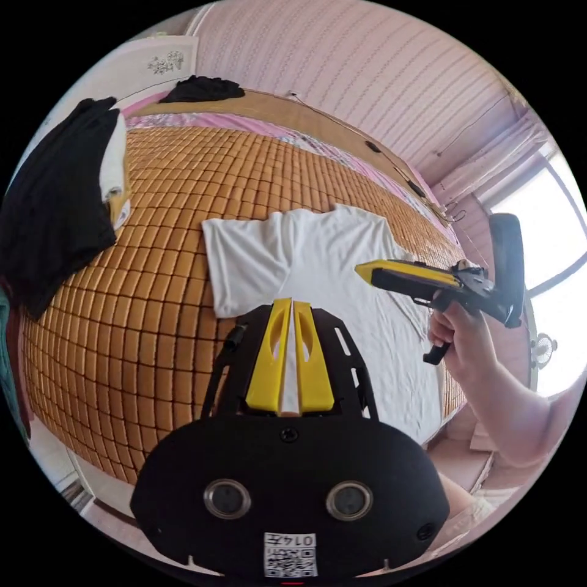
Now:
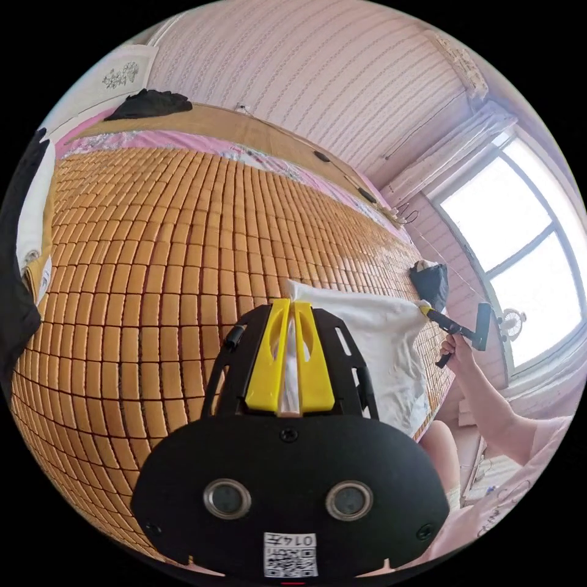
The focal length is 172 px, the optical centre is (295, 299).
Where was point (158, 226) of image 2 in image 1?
[229, 188]
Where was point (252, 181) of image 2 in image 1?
[307, 162]
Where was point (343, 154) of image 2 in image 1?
[395, 146]
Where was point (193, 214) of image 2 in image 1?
[258, 183]
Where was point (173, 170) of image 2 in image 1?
[239, 147]
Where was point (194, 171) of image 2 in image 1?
[256, 150]
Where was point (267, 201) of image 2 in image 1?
[320, 181]
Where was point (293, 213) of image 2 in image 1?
[342, 193]
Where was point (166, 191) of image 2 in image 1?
[235, 163]
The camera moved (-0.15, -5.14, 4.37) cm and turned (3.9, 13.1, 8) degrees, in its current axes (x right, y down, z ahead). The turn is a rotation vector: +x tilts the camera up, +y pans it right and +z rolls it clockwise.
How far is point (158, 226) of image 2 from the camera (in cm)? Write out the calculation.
In image 1: (229, 188)
Lens distortion: too large to triangulate
Depth by eye ≈ 18.1 cm
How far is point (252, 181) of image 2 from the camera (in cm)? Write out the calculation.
In image 1: (307, 162)
Lens distortion: too large to triangulate
Depth by eye ≈ 35.6 cm
